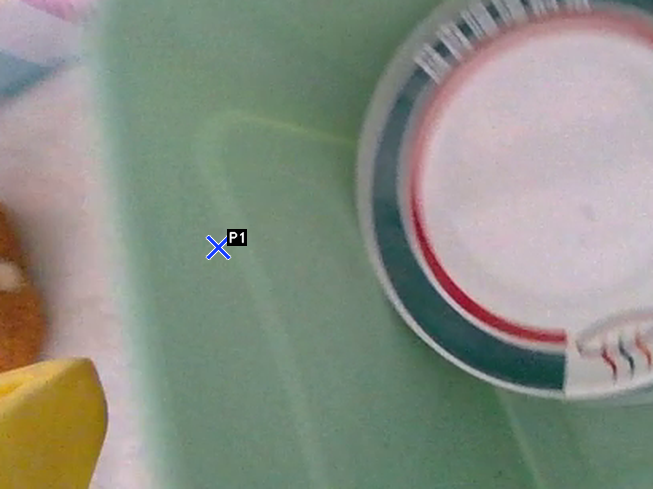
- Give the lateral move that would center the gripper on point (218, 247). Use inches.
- Looks like 3 inches left.
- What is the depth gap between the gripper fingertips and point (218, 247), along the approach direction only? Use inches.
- Around 5 inches to go.
